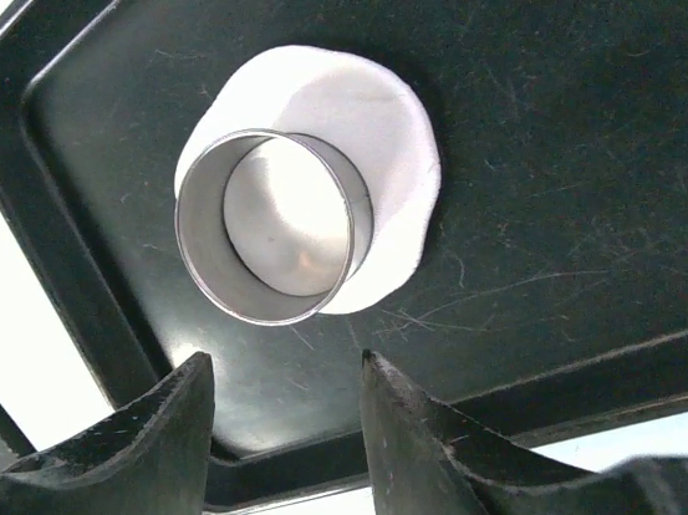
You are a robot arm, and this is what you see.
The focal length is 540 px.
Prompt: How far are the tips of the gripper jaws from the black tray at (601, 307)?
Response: Approx. 0.116 m

